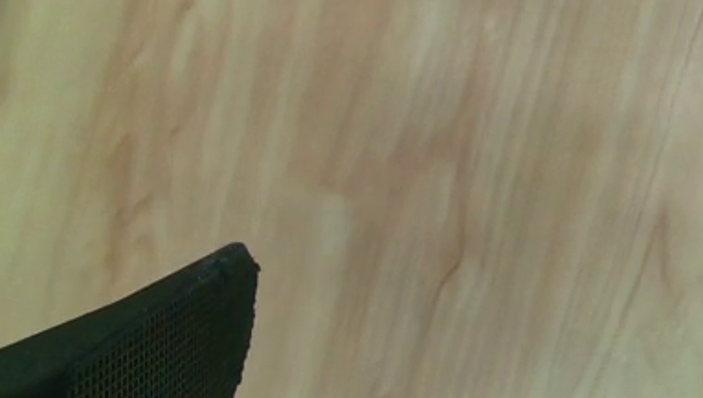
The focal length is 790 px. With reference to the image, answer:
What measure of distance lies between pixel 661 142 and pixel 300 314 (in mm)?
138

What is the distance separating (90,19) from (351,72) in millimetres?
101

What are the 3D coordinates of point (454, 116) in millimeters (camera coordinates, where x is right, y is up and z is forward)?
(34, 27, 259)

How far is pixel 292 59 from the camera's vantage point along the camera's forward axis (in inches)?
10.91

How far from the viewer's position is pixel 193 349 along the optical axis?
124 mm

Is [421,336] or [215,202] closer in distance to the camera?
[421,336]

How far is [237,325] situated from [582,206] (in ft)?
0.46

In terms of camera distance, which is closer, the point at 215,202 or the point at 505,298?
the point at 505,298

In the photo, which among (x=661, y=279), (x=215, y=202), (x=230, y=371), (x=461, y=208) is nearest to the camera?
(x=230, y=371)

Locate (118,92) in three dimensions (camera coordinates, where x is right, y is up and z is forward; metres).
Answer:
(-0.082, 0.039, 0.303)

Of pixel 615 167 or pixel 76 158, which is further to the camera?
pixel 76 158

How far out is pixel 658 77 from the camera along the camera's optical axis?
0.769ft

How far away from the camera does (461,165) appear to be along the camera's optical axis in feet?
0.85

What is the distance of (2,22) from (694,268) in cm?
26.3

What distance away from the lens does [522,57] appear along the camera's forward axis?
249mm

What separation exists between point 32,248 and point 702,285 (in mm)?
244

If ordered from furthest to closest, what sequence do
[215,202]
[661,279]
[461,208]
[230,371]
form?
[215,202] → [461,208] → [661,279] → [230,371]

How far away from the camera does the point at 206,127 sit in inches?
11.50

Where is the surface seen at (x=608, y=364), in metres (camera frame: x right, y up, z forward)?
(0.084, -0.054, 0.251)

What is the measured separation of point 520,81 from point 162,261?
0.15m

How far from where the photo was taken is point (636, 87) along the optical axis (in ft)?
0.78

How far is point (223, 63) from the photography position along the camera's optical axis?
0.29 metres

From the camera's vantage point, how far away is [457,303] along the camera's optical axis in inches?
10.52
